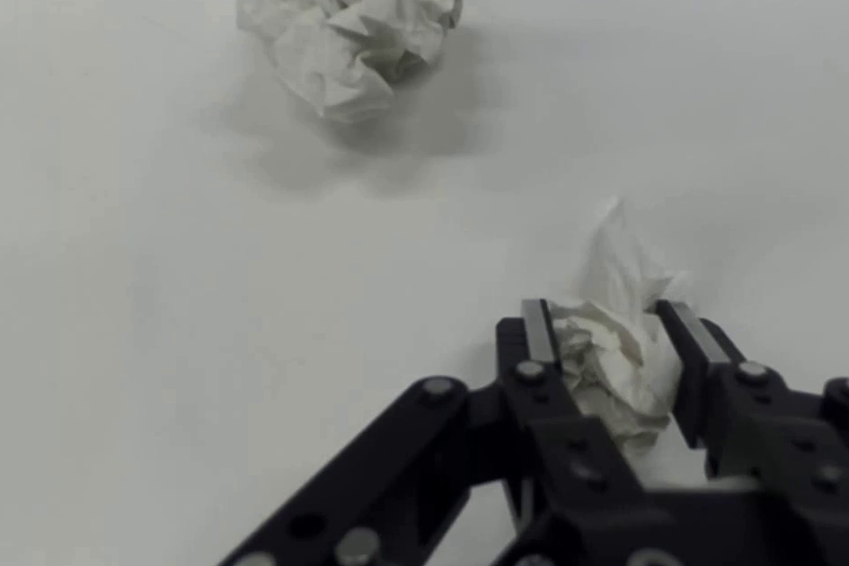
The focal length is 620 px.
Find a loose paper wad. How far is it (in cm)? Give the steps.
Pixel: (352, 32)
Endpoints: (251, 33), (447, 33)
Size in the image = 447 - 251 = 196 px
True size: about 4.4 cm
Distance from the camera = focal length * true size / size in the image = 620 * 4.4 / 196 = 13.9 cm
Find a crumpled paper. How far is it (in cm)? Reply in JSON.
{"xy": [623, 371], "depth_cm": 15.0}
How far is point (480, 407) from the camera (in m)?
0.12
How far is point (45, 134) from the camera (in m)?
0.16
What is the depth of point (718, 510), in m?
0.09
